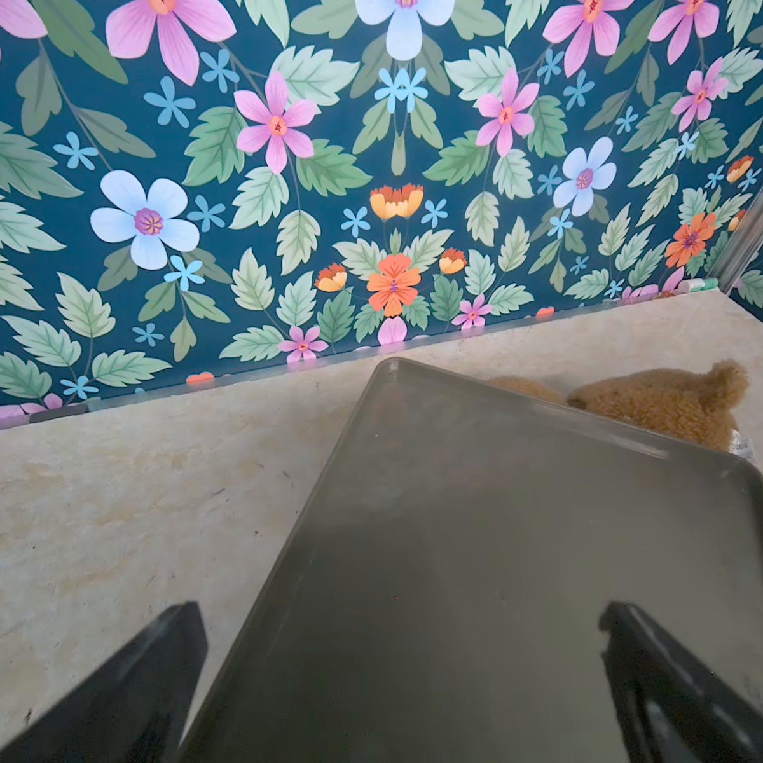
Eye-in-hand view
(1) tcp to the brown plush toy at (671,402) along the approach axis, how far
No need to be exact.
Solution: 25 centimeters
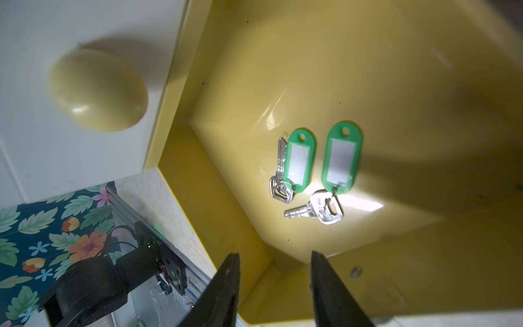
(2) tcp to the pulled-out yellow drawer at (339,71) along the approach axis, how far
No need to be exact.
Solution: 6 centimeters
